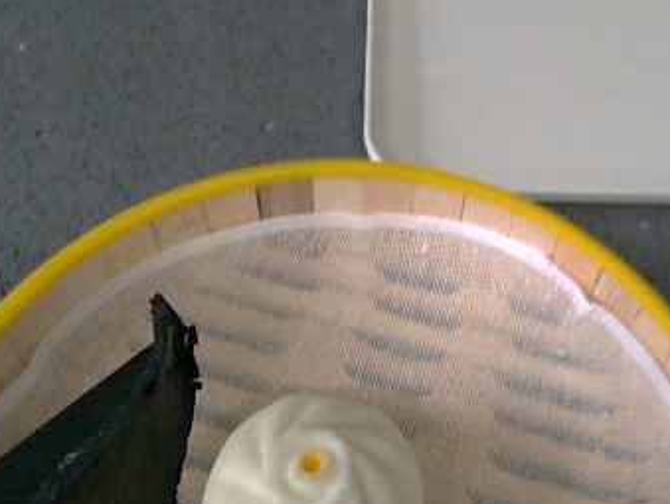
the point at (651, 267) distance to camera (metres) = 0.31
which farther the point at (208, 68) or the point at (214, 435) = point at (208, 68)
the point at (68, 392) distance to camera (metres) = 0.25
